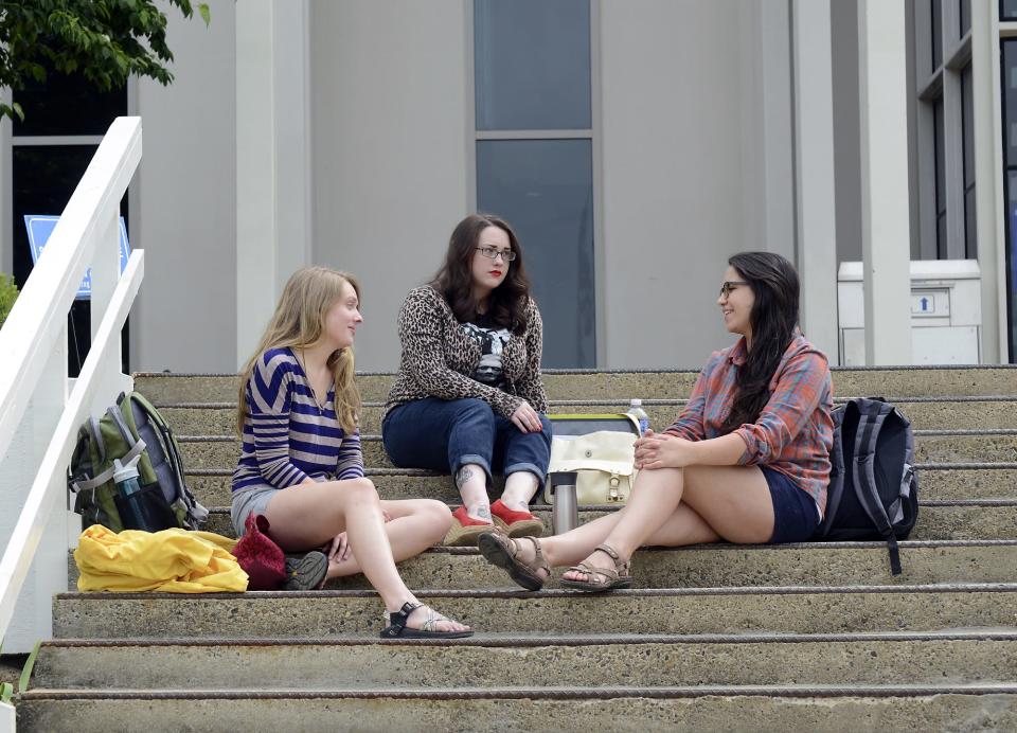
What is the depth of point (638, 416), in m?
11.578
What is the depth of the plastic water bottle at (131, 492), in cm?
937.5
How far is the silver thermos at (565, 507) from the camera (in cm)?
974.2
